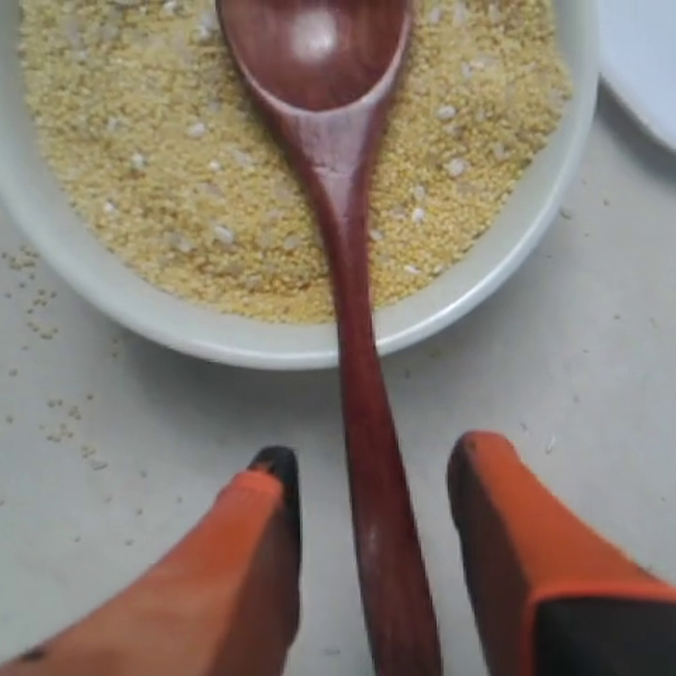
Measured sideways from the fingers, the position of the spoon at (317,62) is 1.3 cm to the left.
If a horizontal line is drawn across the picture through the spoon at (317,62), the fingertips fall below it.
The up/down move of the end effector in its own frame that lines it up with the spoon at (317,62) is 7.1 cm up.
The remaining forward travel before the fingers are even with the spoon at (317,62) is 6.0 cm.
